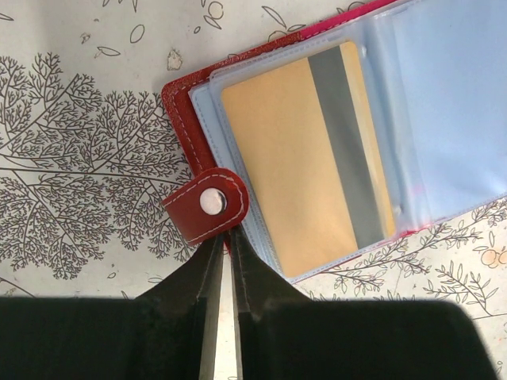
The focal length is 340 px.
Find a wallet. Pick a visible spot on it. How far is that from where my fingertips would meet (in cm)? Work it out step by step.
Where the fingertips would meet: at (227, 236), depth ≈ 14.9 cm
Wallet: at (360, 129), depth ≈ 13.6 cm
Ahead = object depth − fingertip depth = 13.6 − 14.9 = -1.3 cm
Right of the fingertips ≈ 5.3 cm
Down from the fingertips ≈ -4.4 cm
Total distance = √(ahead² + right² + down²) = √((-1.3)² + 5.3² + (-4.4)²) = 7.0 cm
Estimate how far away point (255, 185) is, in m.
0.135
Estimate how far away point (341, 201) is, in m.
0.142
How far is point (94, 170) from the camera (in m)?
0.136
